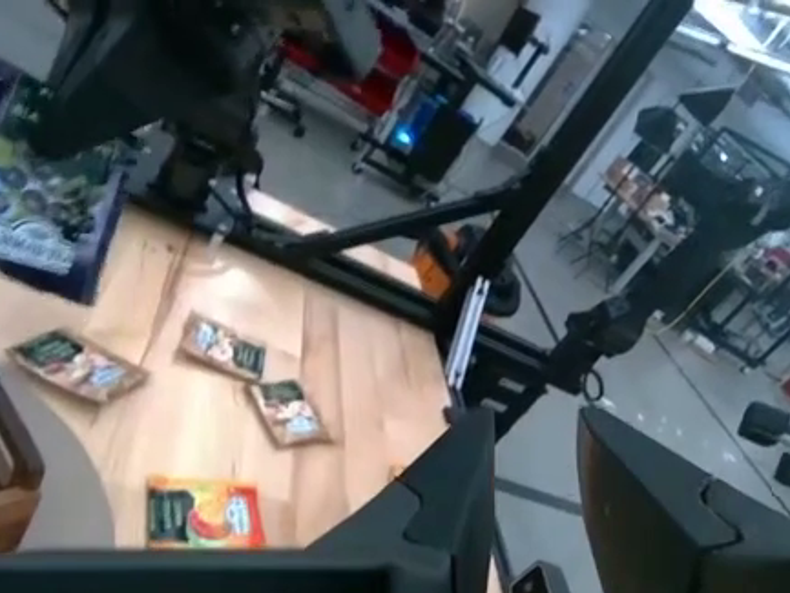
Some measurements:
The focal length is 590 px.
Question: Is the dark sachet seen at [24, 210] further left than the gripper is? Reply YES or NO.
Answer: YES

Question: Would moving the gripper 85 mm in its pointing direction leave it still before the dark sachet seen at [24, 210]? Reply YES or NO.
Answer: YES

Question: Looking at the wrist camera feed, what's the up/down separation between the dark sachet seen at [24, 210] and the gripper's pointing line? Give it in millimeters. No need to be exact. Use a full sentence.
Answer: In the wrist view, the vertical jog that puts the tool tip in line with the dark sachet seen at [24, 210] is 25 mm up.

